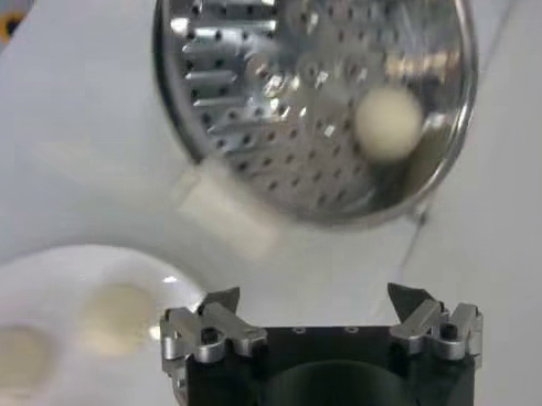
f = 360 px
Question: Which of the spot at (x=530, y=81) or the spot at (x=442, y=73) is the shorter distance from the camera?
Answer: Looks like the spot at (x=442, y=73).

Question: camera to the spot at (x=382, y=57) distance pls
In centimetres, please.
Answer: 38cm from the camera.

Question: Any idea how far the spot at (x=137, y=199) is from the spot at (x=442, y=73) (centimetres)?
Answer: Looks like 37cm.

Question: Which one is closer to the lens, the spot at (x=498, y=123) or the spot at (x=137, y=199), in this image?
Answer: It looks like the spot at (x=137, y=199) is nearer.

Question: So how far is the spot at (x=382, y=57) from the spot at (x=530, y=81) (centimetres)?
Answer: Just about 34cm.

